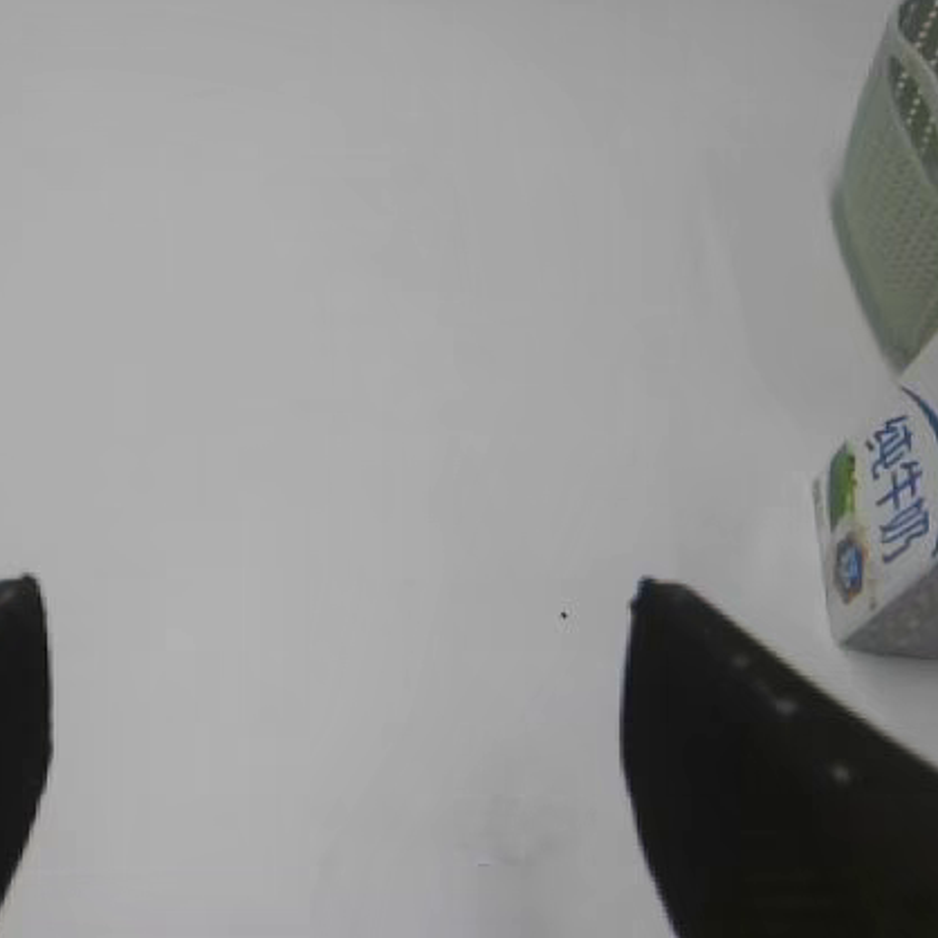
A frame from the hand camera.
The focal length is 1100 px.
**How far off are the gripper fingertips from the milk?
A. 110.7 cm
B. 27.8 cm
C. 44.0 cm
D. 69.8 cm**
B

